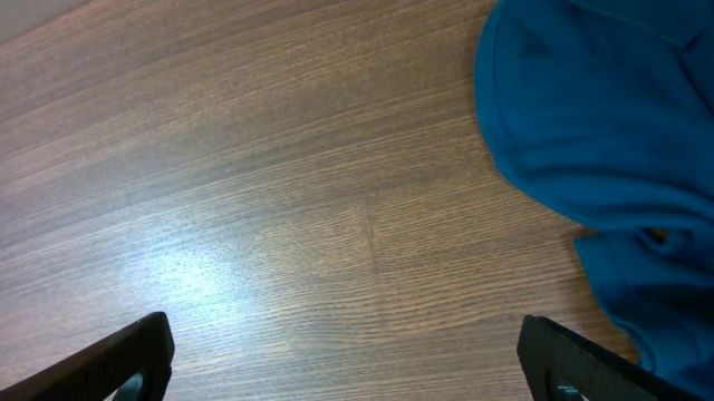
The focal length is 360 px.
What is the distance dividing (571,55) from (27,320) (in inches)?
19.67

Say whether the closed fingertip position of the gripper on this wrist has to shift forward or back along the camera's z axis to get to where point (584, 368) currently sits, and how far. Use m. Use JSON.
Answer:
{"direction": "back", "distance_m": 0.024}

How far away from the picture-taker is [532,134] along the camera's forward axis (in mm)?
240

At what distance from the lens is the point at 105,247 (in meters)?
0.322

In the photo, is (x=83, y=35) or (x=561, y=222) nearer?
(x=561, y=222)

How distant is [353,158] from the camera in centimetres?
27.8

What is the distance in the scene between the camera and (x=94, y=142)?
343mm

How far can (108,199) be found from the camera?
329 mm

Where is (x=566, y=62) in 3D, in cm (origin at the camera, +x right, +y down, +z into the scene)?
(13.8, -8.9, 23.3)

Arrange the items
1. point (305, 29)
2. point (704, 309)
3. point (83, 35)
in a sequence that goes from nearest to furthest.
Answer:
point (704, 309), point (305, 29), point (83, 35)

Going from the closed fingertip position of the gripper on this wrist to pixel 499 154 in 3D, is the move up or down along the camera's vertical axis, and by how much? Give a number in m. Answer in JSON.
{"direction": "up", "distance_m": 0.065}

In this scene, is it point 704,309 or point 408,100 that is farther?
point 408,100

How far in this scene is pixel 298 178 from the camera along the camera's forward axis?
287 millimetres

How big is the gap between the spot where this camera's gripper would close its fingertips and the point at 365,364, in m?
0.179

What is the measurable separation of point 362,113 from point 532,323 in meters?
0.219

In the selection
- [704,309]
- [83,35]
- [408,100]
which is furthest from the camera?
[83,35]

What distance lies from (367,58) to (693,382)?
11.28 inches

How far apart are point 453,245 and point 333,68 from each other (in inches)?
6.64

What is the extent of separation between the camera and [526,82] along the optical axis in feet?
0.781

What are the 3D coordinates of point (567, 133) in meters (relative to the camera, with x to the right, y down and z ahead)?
(0.138, -0.043, 0.233)

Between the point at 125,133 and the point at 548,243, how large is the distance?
36.7cm

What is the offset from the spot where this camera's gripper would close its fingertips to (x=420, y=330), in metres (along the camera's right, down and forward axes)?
(0.046, 0.055, 0.153)

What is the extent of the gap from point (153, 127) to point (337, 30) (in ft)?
0.615

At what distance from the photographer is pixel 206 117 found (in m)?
0.316

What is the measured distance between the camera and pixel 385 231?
0.264 m

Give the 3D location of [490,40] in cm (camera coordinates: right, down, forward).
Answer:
(9.5, -11.1, 25.0)

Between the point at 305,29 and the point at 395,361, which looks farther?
the point at 305,29
